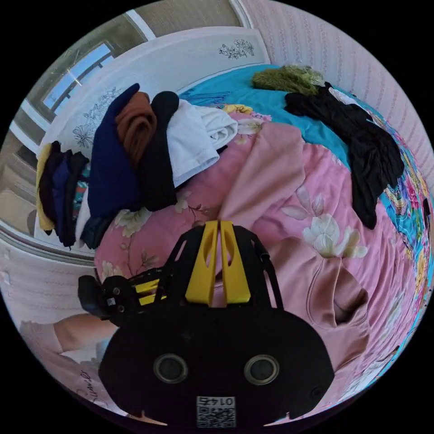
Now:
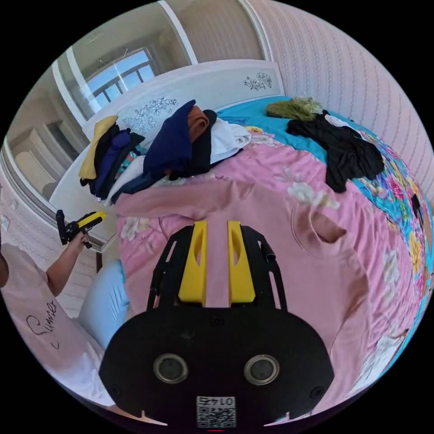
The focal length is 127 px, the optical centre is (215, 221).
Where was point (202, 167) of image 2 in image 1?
[163, 203]
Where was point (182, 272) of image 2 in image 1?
on the gripper
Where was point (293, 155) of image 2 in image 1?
[306, 156]
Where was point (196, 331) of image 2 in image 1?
on the gripper
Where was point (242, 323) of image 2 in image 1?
on the gripper
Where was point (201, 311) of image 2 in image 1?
on the gripper
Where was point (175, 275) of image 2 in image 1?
on the gripper
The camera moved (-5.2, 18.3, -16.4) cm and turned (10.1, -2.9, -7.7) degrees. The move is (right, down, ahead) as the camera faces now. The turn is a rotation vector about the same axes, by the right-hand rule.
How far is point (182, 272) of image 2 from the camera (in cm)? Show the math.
Same point in image 1: it moves with the camera, so can't triangulate
Depth by eye ≈ 7.2 cm
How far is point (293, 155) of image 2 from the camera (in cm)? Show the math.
Same point in image 1: (306, 156)
Lens distortion: too large to triangulate
Depth by eye ≈ 43.5 cm
